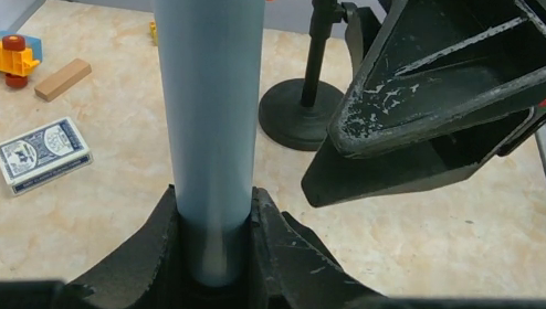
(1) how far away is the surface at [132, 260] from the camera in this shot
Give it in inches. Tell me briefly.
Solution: The camera is separated from the surface at [132, 260] by 3.4 in.
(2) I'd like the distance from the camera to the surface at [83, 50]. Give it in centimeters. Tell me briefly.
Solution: Relative to the camera, the surface at [83, 50] sits at a depth of 64.4 cm.
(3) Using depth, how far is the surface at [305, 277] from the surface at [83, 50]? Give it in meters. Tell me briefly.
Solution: The straight-line distance between the surface at [305, 277] and the surface at [83, 50] is 0.647 m.
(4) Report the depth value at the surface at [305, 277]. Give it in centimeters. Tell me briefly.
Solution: The surface at [305, 277] lies at roughly 8.2 cm from the camera.
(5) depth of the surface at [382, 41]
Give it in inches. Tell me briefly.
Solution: The distance between the lens and the surface at [382, 41] is 6.9 in.
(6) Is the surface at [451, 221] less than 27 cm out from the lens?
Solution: No
